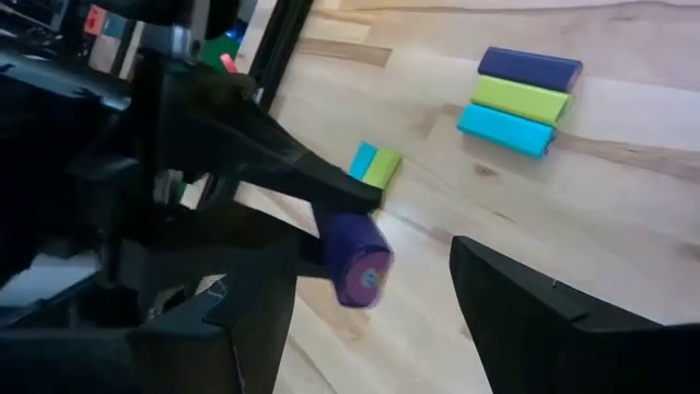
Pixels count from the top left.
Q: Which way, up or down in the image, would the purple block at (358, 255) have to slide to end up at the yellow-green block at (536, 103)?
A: up
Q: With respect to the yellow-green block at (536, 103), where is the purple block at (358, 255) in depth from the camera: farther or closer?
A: closer
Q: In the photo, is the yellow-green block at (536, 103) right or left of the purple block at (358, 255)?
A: right
